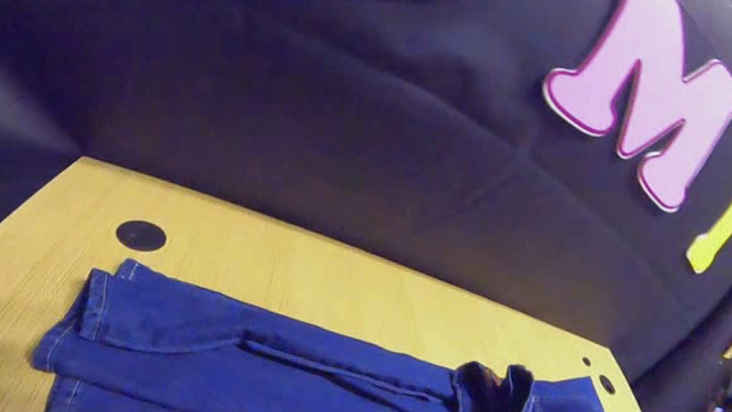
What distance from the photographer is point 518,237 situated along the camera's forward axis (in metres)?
0.56

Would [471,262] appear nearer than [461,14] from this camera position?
No

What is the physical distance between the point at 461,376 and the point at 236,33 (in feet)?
1.58

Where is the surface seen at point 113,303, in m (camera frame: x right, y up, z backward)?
(-0.211, -0.090, -0.286)

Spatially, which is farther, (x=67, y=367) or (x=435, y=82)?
(x=435, y=82)

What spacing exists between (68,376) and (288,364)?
0.650 feet

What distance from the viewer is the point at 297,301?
1.437ft

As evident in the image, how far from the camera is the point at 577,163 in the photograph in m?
0.47

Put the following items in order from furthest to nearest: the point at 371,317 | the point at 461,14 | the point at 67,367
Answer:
the point at 371,317
the point at 461,14
the point at 67,367

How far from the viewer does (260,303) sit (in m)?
0.41

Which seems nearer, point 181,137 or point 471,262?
point 181,137

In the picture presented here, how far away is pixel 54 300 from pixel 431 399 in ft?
1.31

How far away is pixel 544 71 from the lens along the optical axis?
387mm

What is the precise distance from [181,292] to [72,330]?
11.7 centimetres

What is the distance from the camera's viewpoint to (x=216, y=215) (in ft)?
1.62

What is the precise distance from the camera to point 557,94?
1.313 feet

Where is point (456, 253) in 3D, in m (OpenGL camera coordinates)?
(0.134, -0.074, -0.590)

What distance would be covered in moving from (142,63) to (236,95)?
10.8 cm

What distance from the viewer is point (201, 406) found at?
256 mm

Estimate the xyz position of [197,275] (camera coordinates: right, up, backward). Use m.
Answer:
(-0.174, -0.081, -0.393)

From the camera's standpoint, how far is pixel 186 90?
393 millimetres

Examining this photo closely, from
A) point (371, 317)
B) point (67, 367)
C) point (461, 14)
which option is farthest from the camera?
point (371, 317)

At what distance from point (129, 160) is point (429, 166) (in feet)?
1.20
